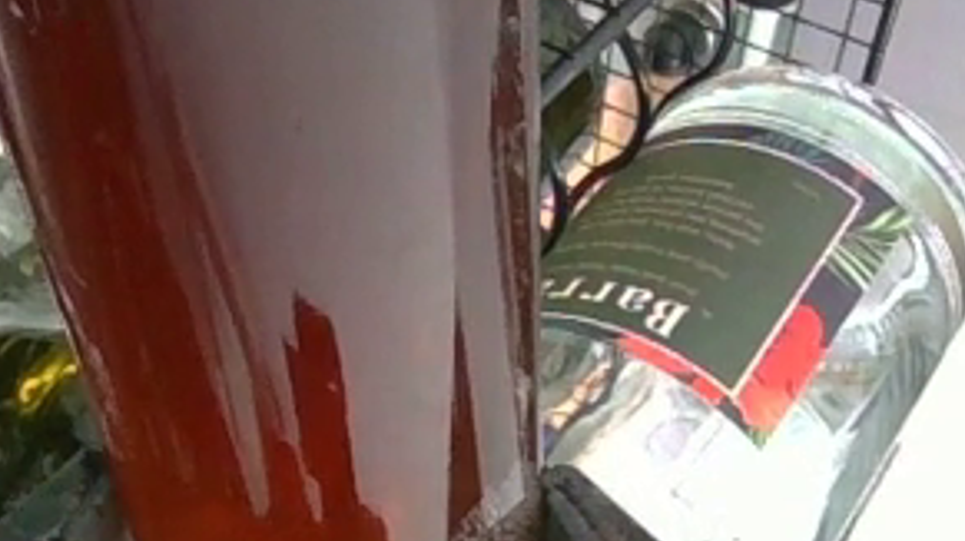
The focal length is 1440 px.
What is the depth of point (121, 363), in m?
0.116
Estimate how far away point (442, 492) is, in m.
0.118
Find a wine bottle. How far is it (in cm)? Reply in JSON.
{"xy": [767, 263], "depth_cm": 29.6}
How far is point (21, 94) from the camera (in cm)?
10.6
